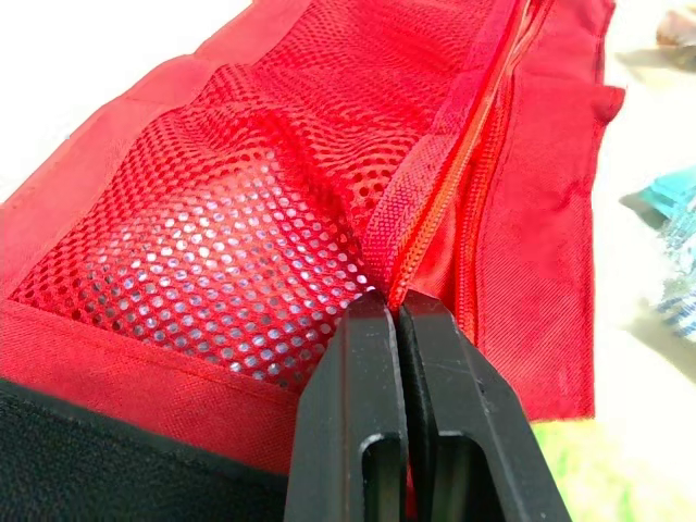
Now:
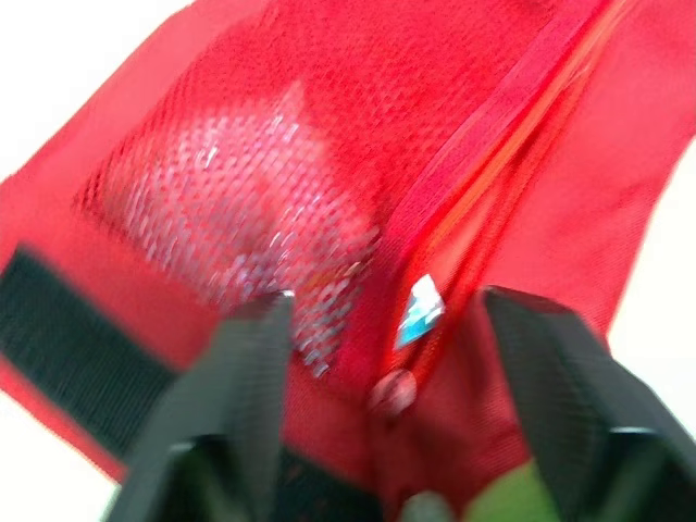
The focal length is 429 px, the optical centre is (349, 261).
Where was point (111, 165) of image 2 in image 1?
moved
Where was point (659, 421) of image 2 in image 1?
on the gripper
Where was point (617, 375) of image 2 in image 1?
on the gripper
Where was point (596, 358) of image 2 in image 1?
on the gripper
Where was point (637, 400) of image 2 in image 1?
on the gripper
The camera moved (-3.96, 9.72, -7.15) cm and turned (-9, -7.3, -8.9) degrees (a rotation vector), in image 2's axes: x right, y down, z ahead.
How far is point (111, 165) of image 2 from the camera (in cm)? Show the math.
Match in image 1: it moved, so can't triangulate
Depth ~ 11.8 cm
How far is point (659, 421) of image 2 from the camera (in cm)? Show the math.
Match in image 1: it moves with the camera, so can't triangulate
Depth ~ 6.4 cm
